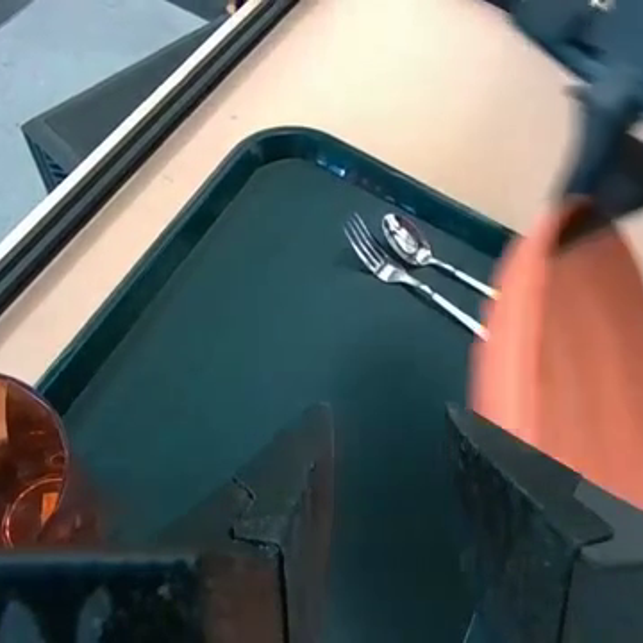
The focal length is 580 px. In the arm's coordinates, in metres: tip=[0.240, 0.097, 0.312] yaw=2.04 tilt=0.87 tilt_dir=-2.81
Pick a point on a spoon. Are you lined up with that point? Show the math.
Spoon: pixel (408, 242)
Where the gripper would land if lowered vertically: (279, 585)
Offset right in the image ≈ 0.099 m
Offset up in the image ≈ 0.276 m
Image right, in the arm's axes = (cos(yaw), sin(yaw)) = (cos(2.04), sin(2.04)) = (-0.452, 0.892)
Image up, in the arm's axes = (-sin(yaw), cos(yaw)) = (-0.892, -0.452)
Move = offset right × image right + offset up × image up = 0.099 × (-0.452, 0.892) + 0.276 × (-0.892, -0.452) = (-0.291, -0.036) m
New position = tip + move = (0.240, 0.097) + (-0.291, -0.036) = (-0.051, 0.061) m
Distance to move = √((-0.291)² + (-0.036)²) = 0.293 m
Lined up (within 0.02 m)? 0.293 ≥ 0.02, so no
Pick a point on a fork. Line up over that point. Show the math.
Fork: pixel (379, 265)
Where the gripper would land if lowered vertically: (279, 585)
Offset right in the image ≈ 0.074 m
Offset up in the image ≈ 0.255 m
Image right, in the arm's axes = (cos(yaw), sin(yaw)) = (cos(2.04), sin(2.04)) = (-0.452, 0.892)
Image up, in the arm's axes = (-sin(yaw), cos(yaw)) = (-0.892, -0.452)
Move = offset right × image right + offset up × image up = 0.074 × (-0.452, 0.892) + 0.255 × (-0.892, -0.452) = (-0.261, -0.049) m
New position = tip + move = (0.240, 0.097) + (-0.261, -0.049) = (-0.021, 0.048) m
Distance to move = √((-0.261)² + (-0.049)²) = 0.266 m
Lined up to begin with (within 0.02 m)? 0.266 ≥ 0.02, so no
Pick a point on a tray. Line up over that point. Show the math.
Tray: pixel (249, 329)
Where the gripper would land if lowered vertically: (279, 585)
Offset right in the image ≈ -0.033 m
Offset up in the image ≈ 0.194 m
Image right, in the arm's axes = (cos(yaw), sin(yaw)) = (cos(2.04), sin(2.04)) = (-0.452, 0.892)
Image up, in the arm's axes = (-sin(yaw), cos(yaw)) = (-0.892, -0.452)
Move = offset right × image right + offset up × image up = -0.033 × (-0.452, 0.892) + 0.194 × (-0.892, -0.452) = (-0.158, -0.117) m
New position = tip + move = (0.240, 0.097) + (-0.158, -0.117) = (0.082, -0.020) m
Distance to move = √((-0.158)² + (-0.117)²) = 0.197 m
Lined up to begin with (within 0.02 m)? 0.197 ≥ 0.02, so no
